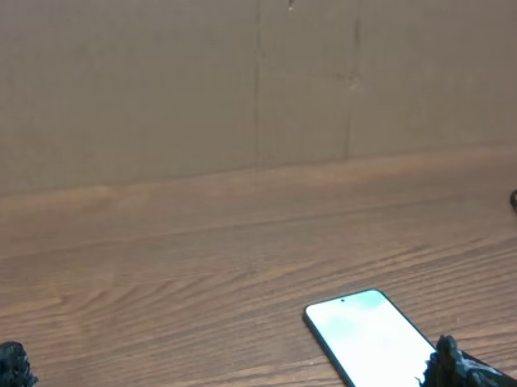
The phone at (377, 347): nearer than 5 inches to the end effector's fingertips?
[a] No
[b] Yes
a
